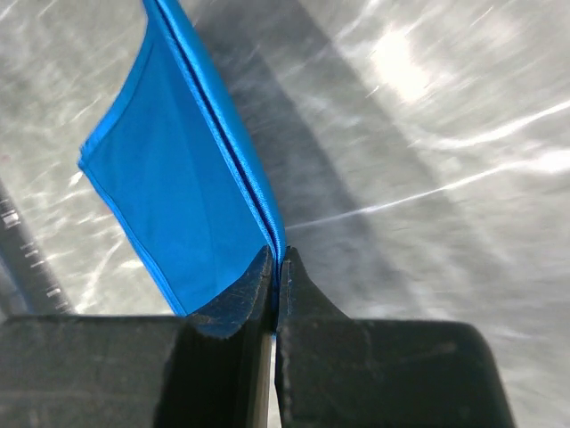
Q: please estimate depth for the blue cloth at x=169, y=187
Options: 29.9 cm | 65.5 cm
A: 29.9 cm
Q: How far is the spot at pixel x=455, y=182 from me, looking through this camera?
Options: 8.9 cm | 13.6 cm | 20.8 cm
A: 20.8 cm
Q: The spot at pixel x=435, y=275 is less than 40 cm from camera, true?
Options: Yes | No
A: Yes
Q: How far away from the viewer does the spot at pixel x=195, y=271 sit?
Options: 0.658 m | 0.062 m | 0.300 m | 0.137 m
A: 0.300 m
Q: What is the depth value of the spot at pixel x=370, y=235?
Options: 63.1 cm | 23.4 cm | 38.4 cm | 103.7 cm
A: 23.4 cm
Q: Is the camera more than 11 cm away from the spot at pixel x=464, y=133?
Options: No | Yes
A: Yes
